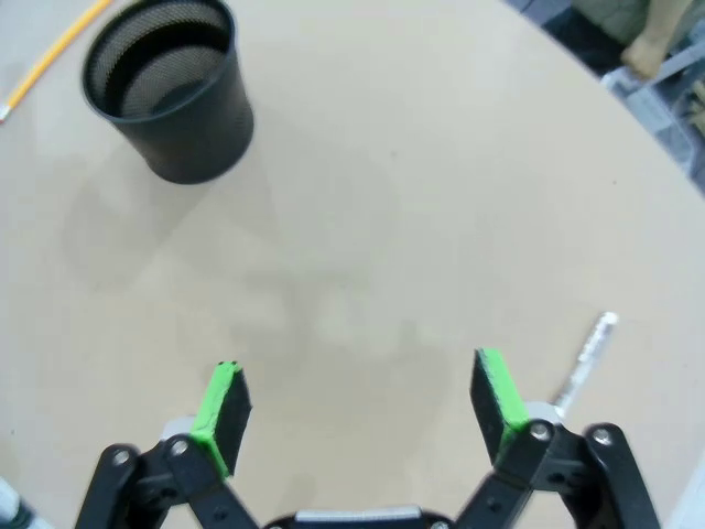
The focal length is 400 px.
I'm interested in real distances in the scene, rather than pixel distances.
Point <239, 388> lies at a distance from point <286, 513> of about 16.8 centimetres.
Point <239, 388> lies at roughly 12.5 centimetres from the camera.
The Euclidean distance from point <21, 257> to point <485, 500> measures 31.8 centimetres.
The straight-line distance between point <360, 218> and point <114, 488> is 21.8 centimetres.
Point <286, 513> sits 23.6 centimetres from the camera.
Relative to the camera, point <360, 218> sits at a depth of 26.2 centimetres.
